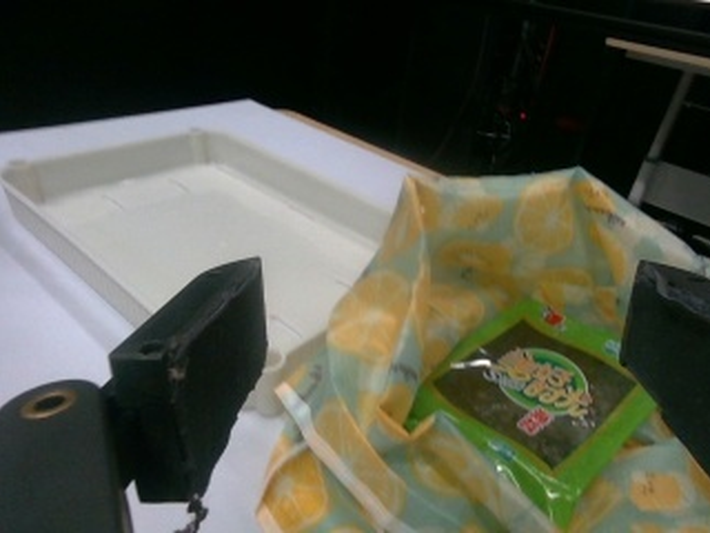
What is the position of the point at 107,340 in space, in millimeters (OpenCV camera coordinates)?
(-151, 46, 309)

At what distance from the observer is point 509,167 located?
2248 millimetres

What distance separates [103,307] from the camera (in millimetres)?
335

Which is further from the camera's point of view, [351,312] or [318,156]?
[318,156]

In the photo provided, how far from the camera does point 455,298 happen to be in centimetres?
30.0

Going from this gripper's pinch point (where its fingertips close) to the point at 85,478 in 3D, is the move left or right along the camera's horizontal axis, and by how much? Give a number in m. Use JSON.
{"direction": "left", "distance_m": 0.046}

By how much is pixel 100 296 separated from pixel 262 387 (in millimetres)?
156

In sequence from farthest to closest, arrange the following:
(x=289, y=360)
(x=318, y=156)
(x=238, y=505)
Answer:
1. (x=318, y=156)
2. (x=289, y=360)
3. (x=238, y=505)

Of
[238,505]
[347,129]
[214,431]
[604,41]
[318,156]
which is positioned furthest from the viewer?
[347,129]

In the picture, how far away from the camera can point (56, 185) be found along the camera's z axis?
0.438 metres

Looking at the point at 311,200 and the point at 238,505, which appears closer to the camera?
the point at 238,505

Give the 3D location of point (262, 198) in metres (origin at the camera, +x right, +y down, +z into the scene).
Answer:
(-0.089, -0.066, 0.482)

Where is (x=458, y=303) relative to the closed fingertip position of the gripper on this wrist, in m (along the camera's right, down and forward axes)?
(0.046, 0.016, 0.186)

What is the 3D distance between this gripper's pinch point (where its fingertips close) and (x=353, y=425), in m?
0.089

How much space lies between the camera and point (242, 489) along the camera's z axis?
0.234 metres

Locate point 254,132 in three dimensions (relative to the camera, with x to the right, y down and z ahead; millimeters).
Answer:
(-130, -175, 642)

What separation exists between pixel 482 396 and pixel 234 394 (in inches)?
8.10

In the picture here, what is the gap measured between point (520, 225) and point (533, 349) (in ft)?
0.258

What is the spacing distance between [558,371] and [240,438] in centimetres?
18.2

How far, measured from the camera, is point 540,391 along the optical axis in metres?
0.263

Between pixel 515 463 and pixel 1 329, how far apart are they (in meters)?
0.308

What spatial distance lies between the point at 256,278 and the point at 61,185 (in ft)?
1.406

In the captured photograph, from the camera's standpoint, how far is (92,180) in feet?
1.502

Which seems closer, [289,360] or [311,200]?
[289,360]

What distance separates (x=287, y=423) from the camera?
25.9 cm

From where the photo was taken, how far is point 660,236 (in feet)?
0.836

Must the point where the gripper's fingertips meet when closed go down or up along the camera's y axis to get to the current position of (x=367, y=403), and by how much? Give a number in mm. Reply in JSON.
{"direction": "down", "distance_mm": 44}
